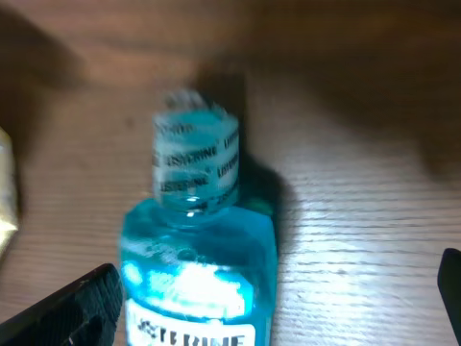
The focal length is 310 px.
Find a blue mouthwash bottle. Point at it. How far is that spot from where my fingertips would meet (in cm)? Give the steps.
Where the fingertips would meet: at (271, 286), depth ≈ 9.5 cm
Blue mouthwash bottle: at (199, 248), depth ≈ 10.8 cm
Ahead = object depth - fingertip depth = 10.8 - 9.5 = 1.3 cm
Right of the fingertips ≈ -2.5 cm
Down from the fingertips ≈ -0.8 cm
Total distance = sqrt(ahead^2 + right^2 + down^2) = sqrt(1.3^2 + (-2.5)^2 + (-0.8)^2) = 2.9 cm
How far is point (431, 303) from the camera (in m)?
0.134
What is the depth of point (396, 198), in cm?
12.6
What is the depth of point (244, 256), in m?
0.109
